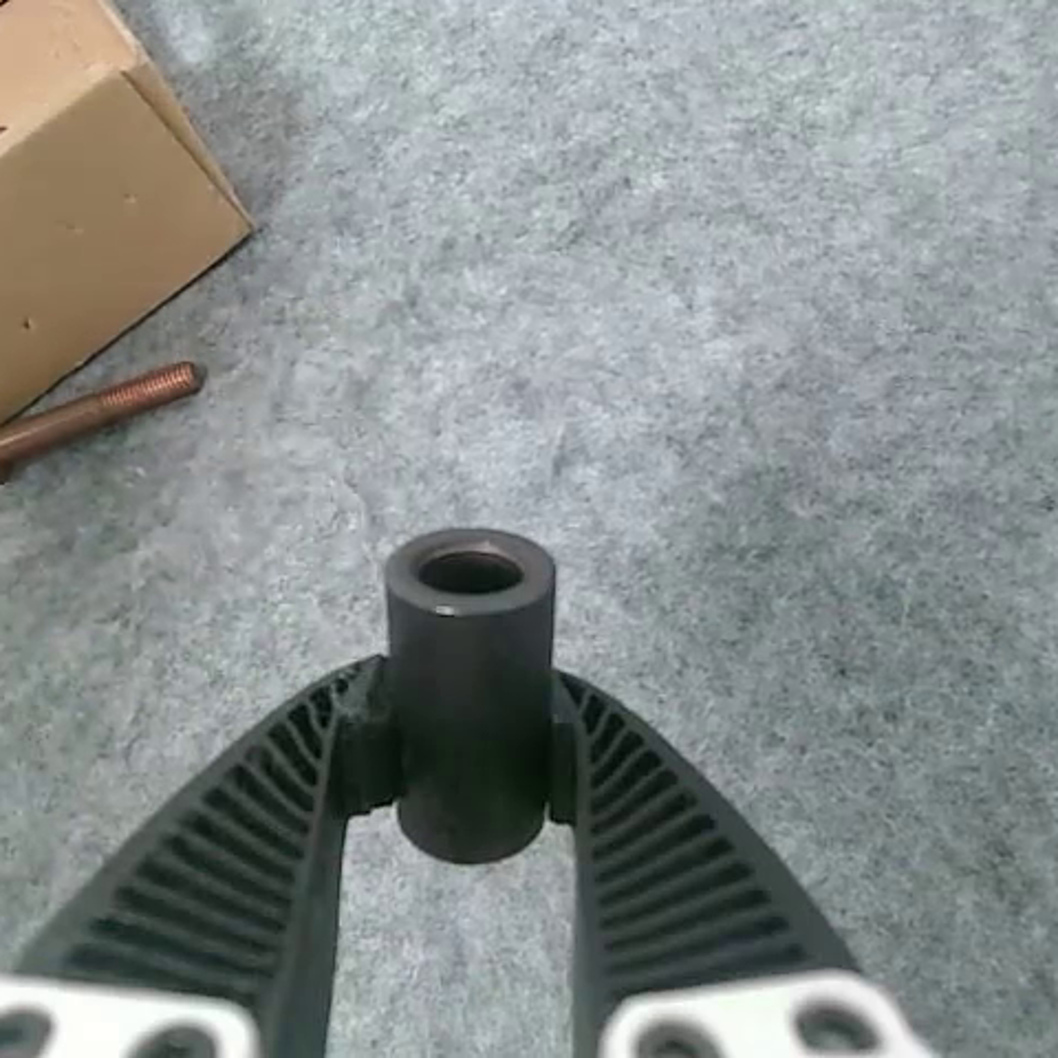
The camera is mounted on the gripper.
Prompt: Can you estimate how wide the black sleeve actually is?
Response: 0.8 inches, roughly.

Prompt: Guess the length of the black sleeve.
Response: It's about 1.7 inches long.

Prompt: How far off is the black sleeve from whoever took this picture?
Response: It's 4.4 inches away.

